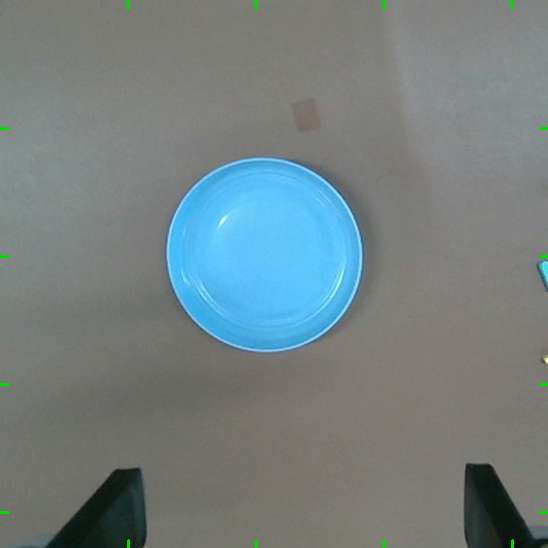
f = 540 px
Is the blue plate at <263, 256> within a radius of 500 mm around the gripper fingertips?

yes

